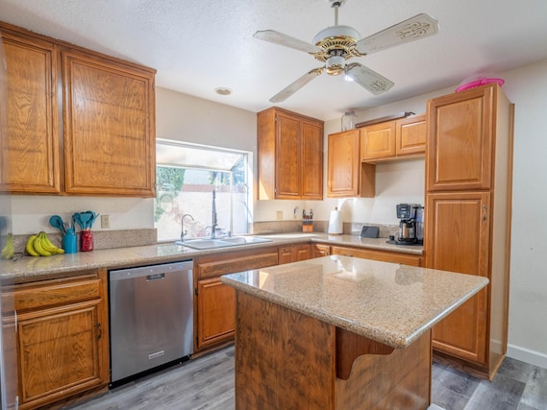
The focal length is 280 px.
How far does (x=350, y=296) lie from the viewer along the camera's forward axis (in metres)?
1.14

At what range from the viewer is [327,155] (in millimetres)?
3705

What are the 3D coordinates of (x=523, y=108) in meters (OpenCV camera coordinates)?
(2.06, -0.80, 2.38)

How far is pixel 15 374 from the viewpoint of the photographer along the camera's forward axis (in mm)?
1386

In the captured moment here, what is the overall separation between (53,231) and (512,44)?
3.61 m

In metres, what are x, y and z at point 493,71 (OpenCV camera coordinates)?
(1.86, -1.13, 2.44)

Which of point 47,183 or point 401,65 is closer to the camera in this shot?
point 47,183

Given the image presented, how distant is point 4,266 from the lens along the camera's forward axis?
1.00m

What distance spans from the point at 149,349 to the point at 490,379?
2.51m

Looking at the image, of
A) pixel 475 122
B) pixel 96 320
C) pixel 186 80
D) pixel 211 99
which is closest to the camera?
pixel 96 320

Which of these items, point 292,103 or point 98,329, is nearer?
point 98,329

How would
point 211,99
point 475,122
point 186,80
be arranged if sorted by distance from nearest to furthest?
1. point 475,122
2. point 186,80
3. point 211,99

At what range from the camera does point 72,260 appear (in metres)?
1.87

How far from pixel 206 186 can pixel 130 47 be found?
1.49 m

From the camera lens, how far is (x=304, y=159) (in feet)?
11.9

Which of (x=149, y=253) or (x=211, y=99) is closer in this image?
(x=149, y=253)

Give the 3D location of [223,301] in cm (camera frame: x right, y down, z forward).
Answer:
(-44, 86, 251)

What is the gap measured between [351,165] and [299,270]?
2.07m

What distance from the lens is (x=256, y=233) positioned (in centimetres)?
351

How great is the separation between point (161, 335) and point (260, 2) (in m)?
2.31

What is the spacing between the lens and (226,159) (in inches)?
132

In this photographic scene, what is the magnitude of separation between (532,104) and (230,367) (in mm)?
3218

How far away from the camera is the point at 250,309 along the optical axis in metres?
1.36
